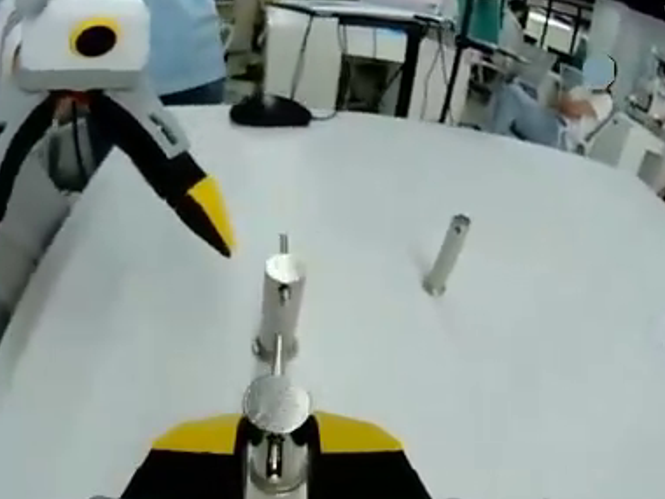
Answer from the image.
the spot at pixel column 412, row 228 distance from viewpoint	331 mm
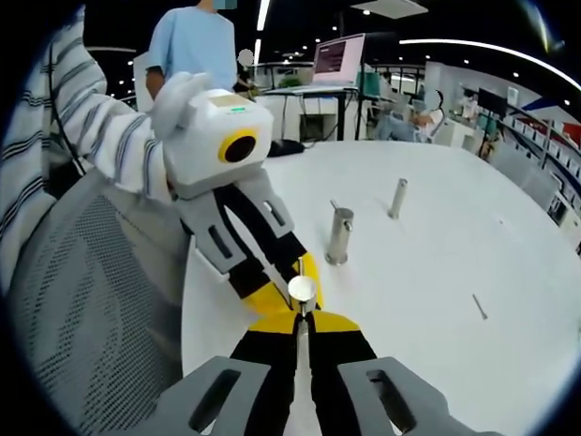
the spot at pixel column 356, row 281 distance from viewpoint	195 mm
